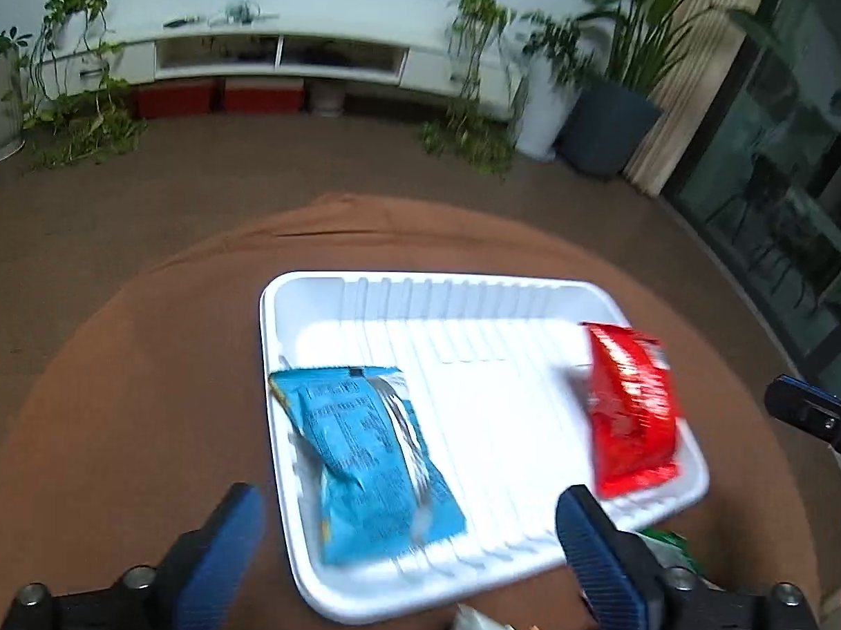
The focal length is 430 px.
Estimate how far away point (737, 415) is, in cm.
41.1
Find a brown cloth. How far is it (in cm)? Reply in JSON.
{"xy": [97, 417], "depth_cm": 22.9}
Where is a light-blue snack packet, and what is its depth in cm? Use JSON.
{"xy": [366, 459], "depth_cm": 21.6}
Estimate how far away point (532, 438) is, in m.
0.31
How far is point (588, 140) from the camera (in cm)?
185.4
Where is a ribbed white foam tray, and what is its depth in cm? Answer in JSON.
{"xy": [477, 300], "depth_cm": 35.2}
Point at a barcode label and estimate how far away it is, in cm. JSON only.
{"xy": [629, 410], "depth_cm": 29.4}
